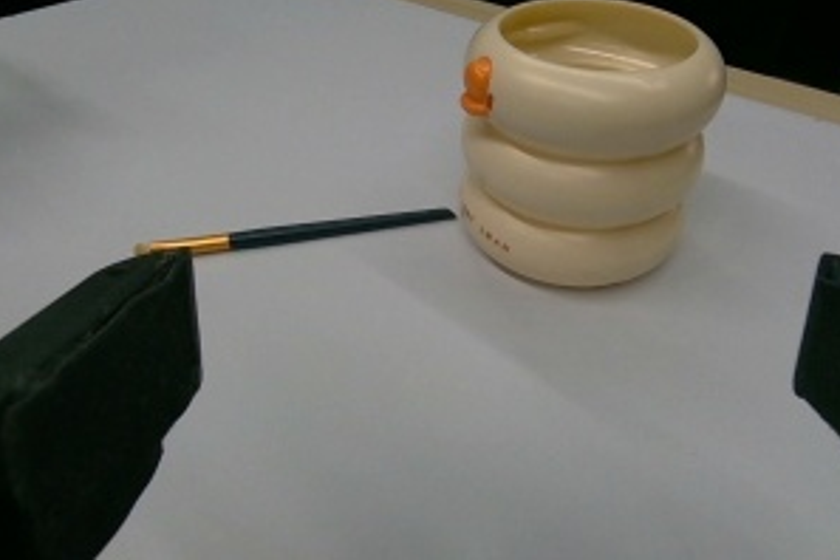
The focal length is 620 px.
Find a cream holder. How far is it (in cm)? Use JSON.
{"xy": [595, 77], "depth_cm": 21.0}
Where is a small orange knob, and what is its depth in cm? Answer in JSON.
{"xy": [473, 100], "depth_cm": 23.4}
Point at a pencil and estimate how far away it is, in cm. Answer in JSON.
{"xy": [241, 241], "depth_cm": 29.0}
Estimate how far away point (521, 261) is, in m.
0.258
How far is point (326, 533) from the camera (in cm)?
18.6
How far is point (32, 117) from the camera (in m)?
0.399
